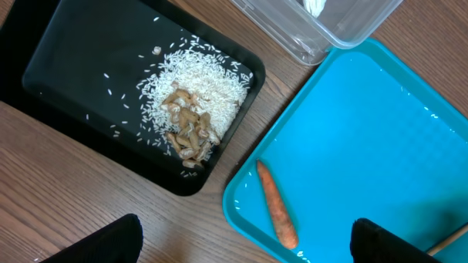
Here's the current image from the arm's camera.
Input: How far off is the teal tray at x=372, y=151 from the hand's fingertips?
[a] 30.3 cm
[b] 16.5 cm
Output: a
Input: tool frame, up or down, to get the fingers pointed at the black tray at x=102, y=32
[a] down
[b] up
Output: b
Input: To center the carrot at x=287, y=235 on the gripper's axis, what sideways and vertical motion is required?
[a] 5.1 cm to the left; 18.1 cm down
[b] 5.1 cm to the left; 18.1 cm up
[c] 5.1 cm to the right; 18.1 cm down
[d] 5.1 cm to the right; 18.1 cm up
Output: c
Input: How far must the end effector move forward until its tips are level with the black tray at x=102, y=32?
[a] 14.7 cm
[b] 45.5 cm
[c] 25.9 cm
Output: c
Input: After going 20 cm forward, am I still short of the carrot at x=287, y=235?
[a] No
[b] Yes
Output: a
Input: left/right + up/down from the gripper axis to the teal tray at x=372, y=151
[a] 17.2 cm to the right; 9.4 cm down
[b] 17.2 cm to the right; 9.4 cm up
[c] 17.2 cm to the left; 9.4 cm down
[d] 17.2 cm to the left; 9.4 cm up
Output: a
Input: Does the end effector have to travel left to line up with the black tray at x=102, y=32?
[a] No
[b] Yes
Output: b
